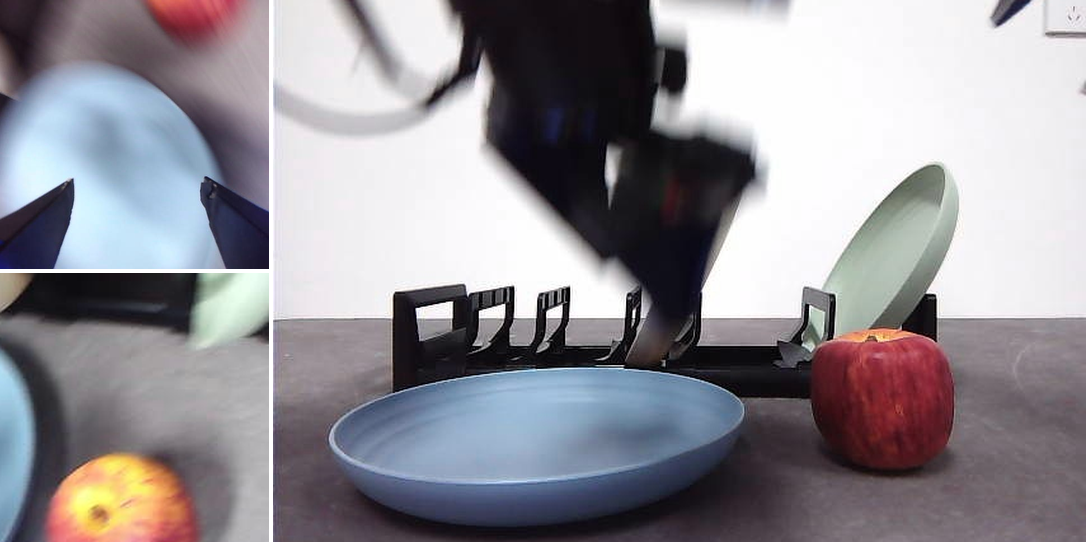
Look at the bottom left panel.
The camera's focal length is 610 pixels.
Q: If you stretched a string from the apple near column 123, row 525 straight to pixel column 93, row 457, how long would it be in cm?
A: 9.7 cm.
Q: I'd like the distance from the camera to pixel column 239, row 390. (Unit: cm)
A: 35.5 cm.
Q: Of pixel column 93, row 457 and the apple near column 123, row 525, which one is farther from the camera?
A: Pixel column 93, row 457.
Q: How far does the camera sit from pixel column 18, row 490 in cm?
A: 37.7 cm.
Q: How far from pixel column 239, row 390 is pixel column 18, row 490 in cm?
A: 14.8 cm.
